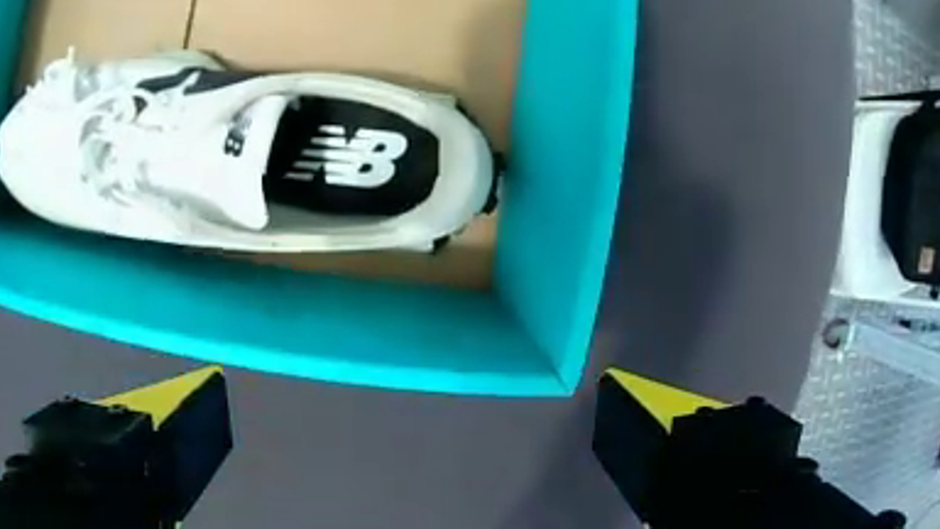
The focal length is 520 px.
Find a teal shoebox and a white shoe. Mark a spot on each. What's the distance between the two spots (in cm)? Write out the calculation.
Teal shoebox: pixel (576, 30), depth ≈ 21.3 cm
White shoe: pixel (246, 160), depth ≈ 19.1 cm
Offset in the image plane ≈ 14.9 cm
Depth offset = 21.3 − 19.1 = 2.2 cm
Straight-line distance = √(offset in the image plane² + depth offset²) = √(14.9² + 2.2²) = 15.1 cm
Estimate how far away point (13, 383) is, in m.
0.306
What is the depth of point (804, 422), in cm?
119.8
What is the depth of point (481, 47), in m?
0.303
